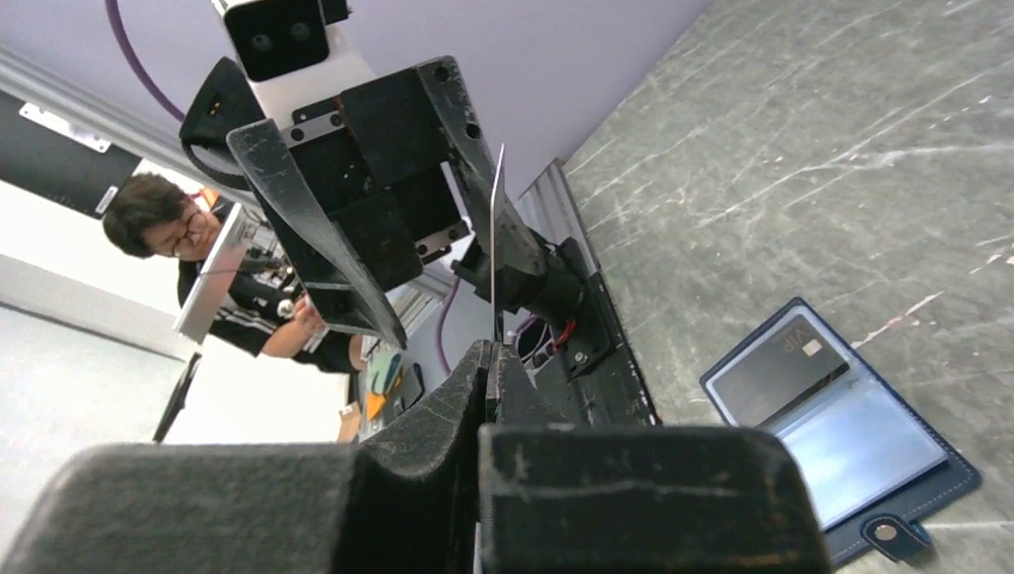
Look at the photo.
camera range to the card holder seen at [881, 526] (mm)	289
camera range to the black VIP credit card (mm)	373
the black VIP credit card est. width (mm)	50
the black VIP credit card longest visible dimension (mm)	86
